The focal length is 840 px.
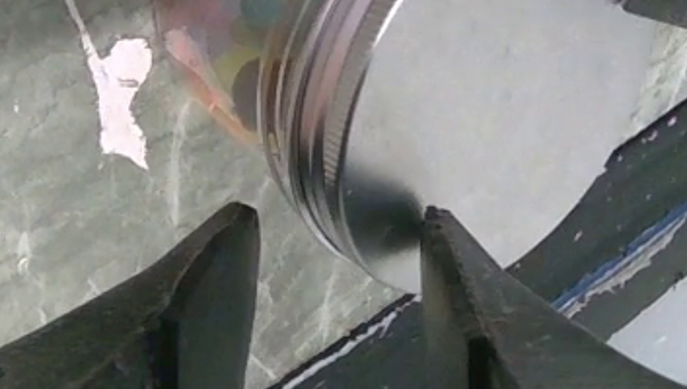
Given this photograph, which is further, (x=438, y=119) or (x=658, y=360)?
(x=658, y=360)

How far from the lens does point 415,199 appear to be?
0.14 metres

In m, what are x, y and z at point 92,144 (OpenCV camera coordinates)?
(-0.055, -0.011, 0.187)

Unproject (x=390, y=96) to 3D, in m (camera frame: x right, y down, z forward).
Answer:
(0.007, -0.015, 0.130)

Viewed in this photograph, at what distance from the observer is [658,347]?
442 mm

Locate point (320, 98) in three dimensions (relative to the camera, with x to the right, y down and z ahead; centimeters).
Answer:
(-0.4, -1.5, 13.0)

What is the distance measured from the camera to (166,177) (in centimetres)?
20.4

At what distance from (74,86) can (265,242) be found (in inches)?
3.04

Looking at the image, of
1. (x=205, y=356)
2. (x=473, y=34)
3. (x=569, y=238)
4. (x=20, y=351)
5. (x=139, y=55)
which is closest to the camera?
(x=20, y=351)

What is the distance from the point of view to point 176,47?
173 millimetres

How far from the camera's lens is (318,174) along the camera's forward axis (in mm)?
134

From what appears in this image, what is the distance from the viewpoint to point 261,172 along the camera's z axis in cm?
22.1

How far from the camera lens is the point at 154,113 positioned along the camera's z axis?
192mm

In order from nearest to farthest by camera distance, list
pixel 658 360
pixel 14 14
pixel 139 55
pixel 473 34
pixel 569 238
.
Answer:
pixel 473 34 → pixel 14 14 → pixel 139 55 → pixel 569 238 → pixel 658 360

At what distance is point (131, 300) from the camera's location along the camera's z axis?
3.94 inches

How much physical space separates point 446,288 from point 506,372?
30 mm

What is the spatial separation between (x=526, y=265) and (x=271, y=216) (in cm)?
12.7

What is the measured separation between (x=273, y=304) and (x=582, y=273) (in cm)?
15.6

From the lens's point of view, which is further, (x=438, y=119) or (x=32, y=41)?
(x=32, y=41)

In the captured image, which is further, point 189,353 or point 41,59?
point 41,59

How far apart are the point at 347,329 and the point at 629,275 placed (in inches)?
6.01

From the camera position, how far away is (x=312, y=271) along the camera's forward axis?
25.4 centimetres

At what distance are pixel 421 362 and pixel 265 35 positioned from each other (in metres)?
0.20
